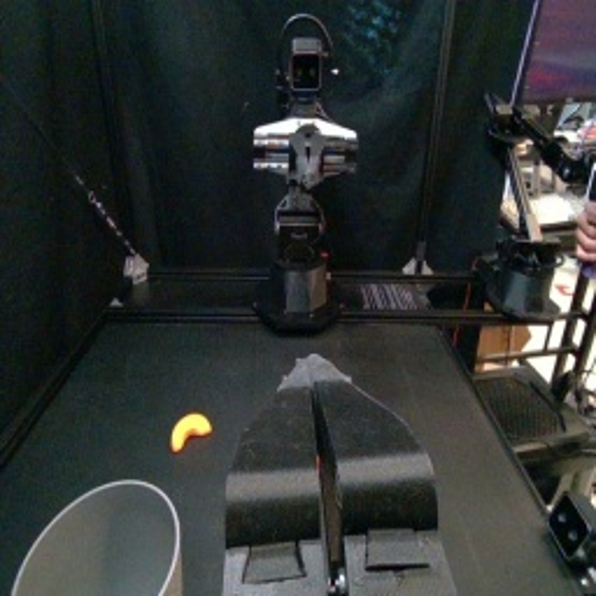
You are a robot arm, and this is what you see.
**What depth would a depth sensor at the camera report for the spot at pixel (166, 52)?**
About 0.92 metres from the camera.

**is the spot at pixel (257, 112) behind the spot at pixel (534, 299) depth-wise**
Yes.

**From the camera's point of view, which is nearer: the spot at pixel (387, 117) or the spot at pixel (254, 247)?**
The spot at pixel (387, 117) is closer.

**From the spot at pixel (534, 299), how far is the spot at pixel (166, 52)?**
That's roughly 0.99 metres.

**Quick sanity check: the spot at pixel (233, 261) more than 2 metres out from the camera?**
No.

